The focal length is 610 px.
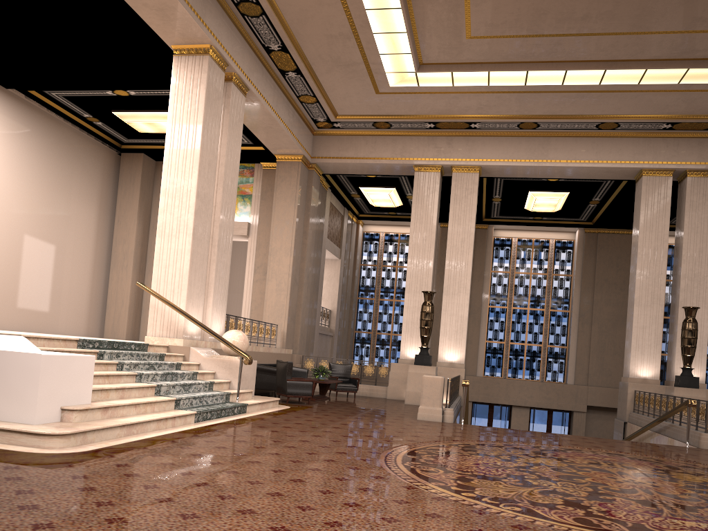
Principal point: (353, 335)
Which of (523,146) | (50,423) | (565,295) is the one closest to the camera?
(50,423)

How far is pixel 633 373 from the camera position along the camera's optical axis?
15.2 meters

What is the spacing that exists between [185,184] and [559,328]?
16058mm

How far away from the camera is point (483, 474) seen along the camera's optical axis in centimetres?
592

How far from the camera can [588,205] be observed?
1952 cm

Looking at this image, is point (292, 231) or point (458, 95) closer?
point (458, 95)

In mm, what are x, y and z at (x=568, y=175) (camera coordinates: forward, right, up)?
(16305, 5747, 4287)

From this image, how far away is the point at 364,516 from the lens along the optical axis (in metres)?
3.95

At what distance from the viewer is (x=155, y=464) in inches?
199

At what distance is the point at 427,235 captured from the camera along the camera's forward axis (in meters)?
16.4

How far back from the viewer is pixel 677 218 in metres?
15.7

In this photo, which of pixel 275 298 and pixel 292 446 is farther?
pixel 275 298

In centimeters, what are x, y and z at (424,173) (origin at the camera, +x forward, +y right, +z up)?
(1651, 192, 438)

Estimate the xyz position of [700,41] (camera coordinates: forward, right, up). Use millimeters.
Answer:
(11374, 6461, 5495)

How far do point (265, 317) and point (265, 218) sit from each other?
301 cm

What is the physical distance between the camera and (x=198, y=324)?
994cm

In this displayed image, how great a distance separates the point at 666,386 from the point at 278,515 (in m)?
12.9

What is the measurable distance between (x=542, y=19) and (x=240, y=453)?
9.76 m

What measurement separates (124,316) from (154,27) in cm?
895

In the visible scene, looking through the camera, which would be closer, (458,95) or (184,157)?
(184,157)

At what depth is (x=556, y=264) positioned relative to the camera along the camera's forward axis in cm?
2278

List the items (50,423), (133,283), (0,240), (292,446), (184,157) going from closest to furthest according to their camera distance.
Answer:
(50,423), (292,446), (184,157), (0,240), (133,283)

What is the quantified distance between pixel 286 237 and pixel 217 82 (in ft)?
18.4
